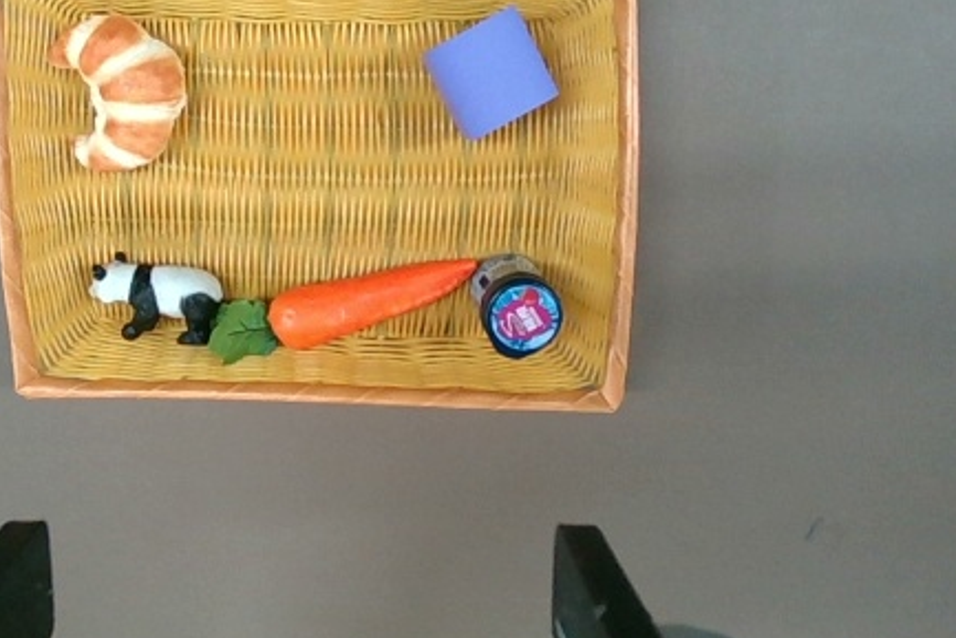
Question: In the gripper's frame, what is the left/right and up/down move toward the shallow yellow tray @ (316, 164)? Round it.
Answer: Left by 2 centimetres; up by 8 centimetres.

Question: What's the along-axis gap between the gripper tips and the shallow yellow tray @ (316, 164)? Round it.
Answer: 43 centimetres.

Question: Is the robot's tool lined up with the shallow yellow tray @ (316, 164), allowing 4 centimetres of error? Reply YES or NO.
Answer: NO

